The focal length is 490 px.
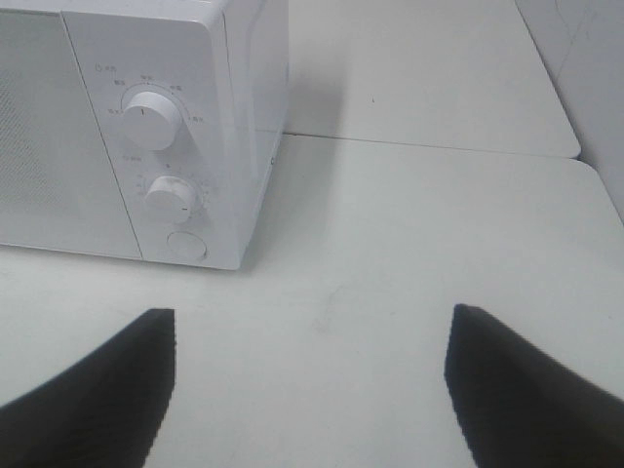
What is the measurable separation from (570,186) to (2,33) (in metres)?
0.575

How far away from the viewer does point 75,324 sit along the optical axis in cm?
42.0

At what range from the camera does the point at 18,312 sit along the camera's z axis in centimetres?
42.7

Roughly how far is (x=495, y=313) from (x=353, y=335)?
0.133 metres

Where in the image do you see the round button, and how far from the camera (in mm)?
(186, 245), 429 mm

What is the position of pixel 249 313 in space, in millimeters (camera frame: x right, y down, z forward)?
(-56, 87, 434)

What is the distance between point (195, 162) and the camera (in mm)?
362

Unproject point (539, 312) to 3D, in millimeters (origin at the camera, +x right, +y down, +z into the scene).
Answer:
(206, 88, 445)

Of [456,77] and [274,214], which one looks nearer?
[274,214]

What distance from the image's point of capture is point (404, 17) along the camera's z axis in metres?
0.881

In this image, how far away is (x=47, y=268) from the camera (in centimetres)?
46.3

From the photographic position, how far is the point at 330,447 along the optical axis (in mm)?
350

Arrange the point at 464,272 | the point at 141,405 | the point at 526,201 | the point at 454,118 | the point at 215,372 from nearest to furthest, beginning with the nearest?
the point at 141,405
the point at 215,372
the point at 464,272
the point at 526,201
the point at 454,118

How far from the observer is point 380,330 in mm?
424

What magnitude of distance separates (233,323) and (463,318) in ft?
1.111

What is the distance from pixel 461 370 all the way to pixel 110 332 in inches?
14.62

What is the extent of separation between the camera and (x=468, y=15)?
2.936ft

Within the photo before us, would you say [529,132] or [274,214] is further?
[529,132]
